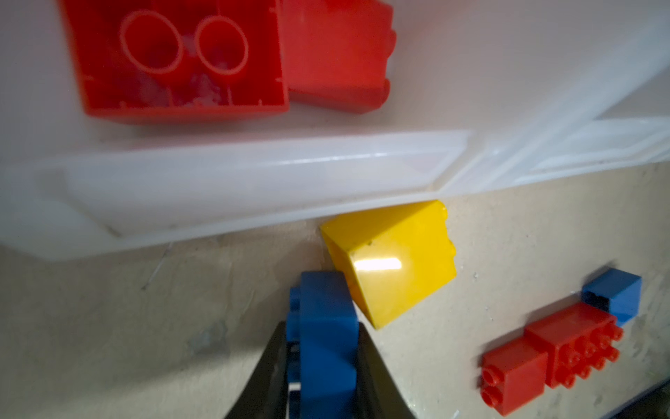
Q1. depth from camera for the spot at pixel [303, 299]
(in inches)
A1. 3.3

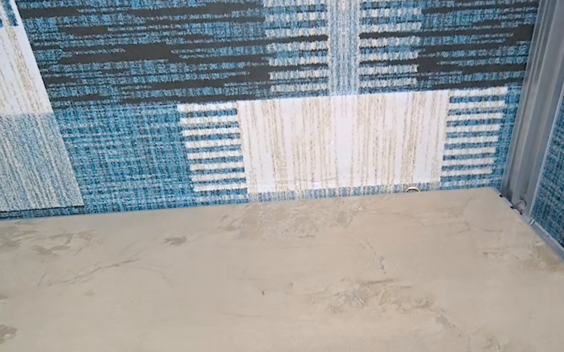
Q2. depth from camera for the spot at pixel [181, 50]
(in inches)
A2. 18.4

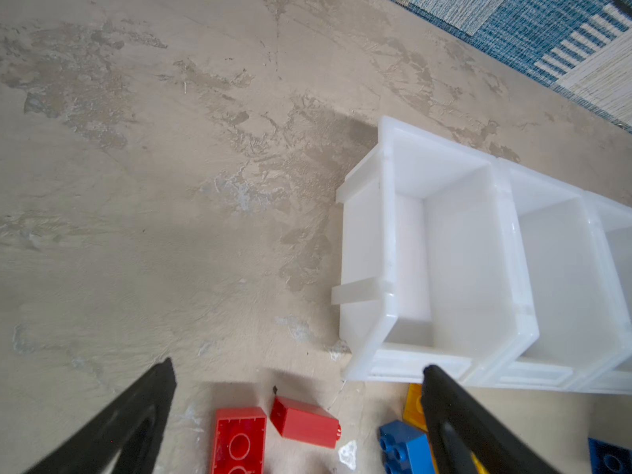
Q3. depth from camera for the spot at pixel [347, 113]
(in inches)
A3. 11.9

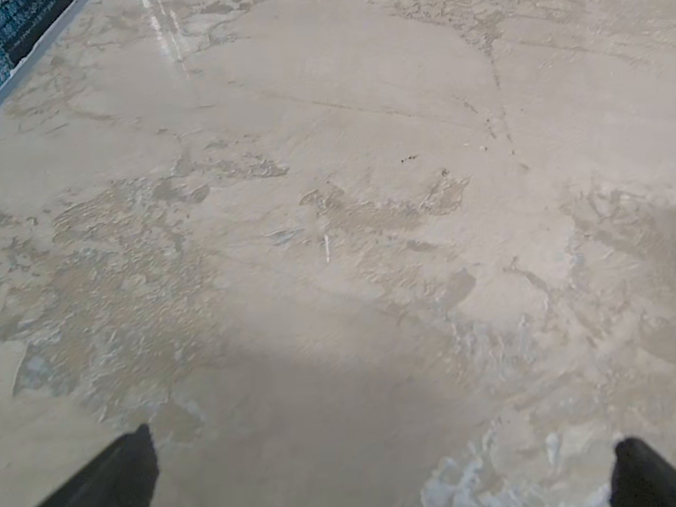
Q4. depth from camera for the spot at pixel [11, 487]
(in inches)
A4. 6.7

